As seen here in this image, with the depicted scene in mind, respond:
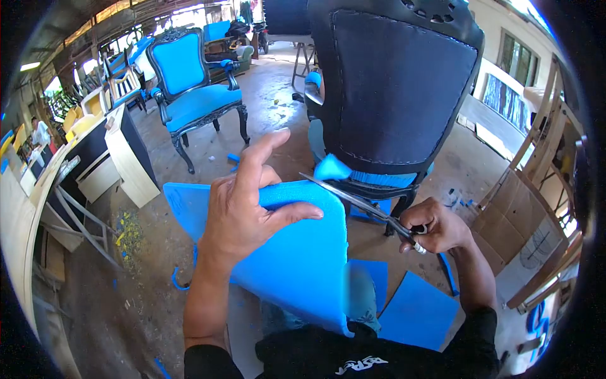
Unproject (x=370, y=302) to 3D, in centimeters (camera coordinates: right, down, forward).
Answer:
(26.7, 40.9, 55.8)

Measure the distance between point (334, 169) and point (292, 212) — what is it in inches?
2.54

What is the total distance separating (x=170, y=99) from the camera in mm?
1202

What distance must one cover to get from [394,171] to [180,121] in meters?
1.276

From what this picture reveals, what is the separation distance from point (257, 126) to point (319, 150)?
121.1 centimetres

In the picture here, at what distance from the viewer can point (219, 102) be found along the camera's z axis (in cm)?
120.5

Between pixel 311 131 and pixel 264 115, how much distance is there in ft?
4.390

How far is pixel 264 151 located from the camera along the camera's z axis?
15.4cm

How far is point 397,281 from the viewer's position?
2.523 feet

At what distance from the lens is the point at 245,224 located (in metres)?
0.163

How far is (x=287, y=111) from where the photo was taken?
1.989 metres

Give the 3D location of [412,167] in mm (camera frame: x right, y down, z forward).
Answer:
(413, -66, 589)

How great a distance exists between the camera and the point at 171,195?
354 millimetres

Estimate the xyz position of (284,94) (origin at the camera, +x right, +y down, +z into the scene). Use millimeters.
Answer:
(-123, -1199, 2337)

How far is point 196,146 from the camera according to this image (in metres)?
1.626

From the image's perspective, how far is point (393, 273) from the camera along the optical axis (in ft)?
2.651

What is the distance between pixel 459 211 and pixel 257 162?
4.703ft
